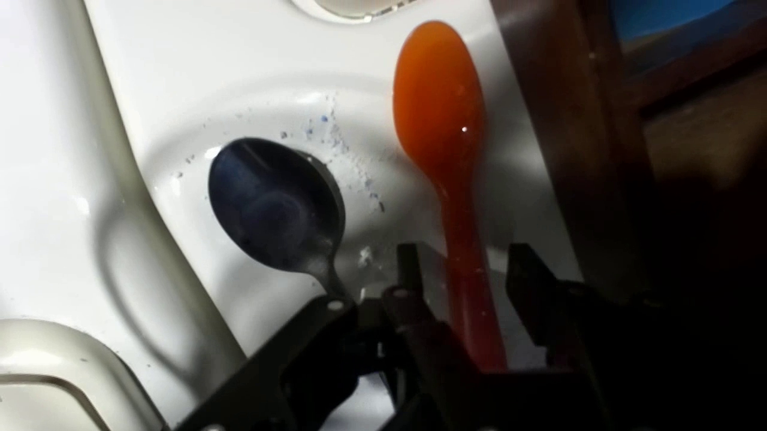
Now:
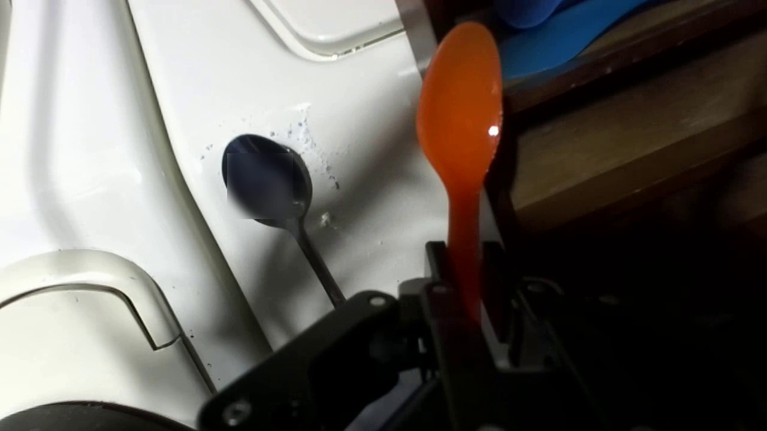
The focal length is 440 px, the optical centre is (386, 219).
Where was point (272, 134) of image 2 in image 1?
[283, 135]
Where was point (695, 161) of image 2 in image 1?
out of view
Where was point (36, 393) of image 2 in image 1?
out of view
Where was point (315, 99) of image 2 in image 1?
[345, 79]
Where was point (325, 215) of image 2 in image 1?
[365, 251]
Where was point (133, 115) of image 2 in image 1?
[75, 114]
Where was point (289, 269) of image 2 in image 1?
hidden
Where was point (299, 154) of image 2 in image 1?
[325, 164]
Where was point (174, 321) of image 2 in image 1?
[151, 411]
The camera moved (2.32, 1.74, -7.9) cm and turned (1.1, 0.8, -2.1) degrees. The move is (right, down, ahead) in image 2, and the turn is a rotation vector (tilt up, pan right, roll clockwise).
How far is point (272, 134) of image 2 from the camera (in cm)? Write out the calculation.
Same point in image 1: (283, 135)
Lens distortion: small
Corrected for the turn = (283, 135) rotated by (-1.1, -0.8, 2.1) degrees = (280, 140)
Shift in x = 280 - 272 = 8 px, too small to triangulate
Depth by eye ~ 23.6 cm
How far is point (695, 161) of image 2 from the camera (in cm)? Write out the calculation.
Same point in image 1: out of view, so can't triangulate
Depth by eye ~ 26.7 cm
